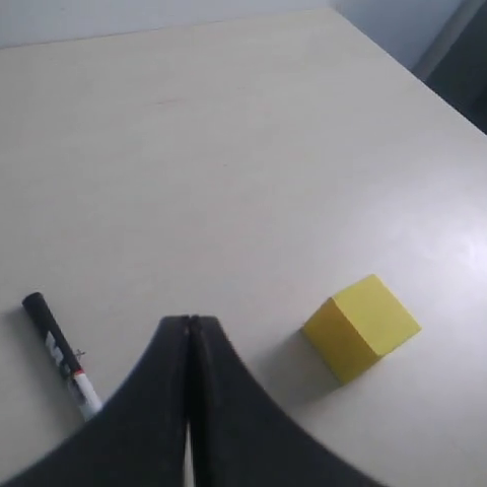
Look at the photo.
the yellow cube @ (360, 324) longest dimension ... 3.2 in
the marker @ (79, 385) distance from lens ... 14.7 in
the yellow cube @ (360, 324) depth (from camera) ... 15.6 in
